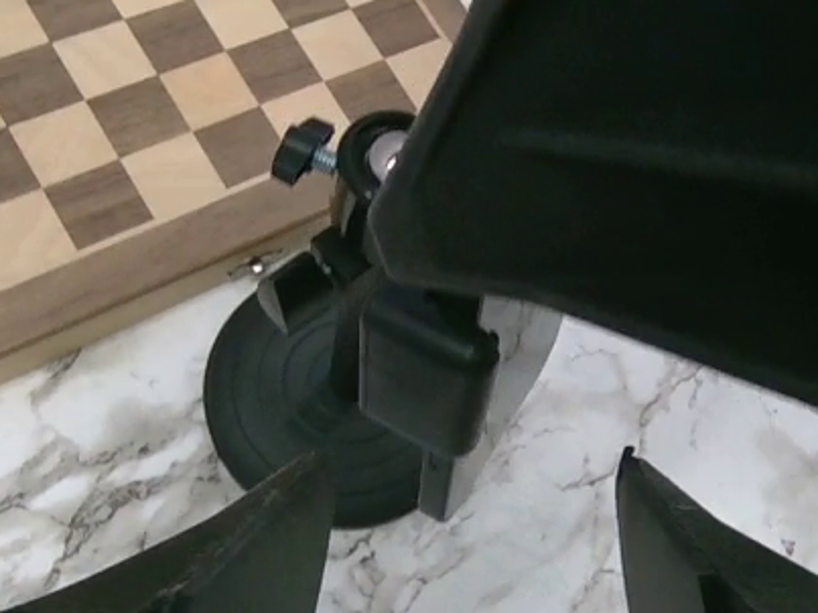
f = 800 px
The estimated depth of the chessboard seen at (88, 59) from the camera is 32.5 cm.
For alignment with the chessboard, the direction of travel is left.
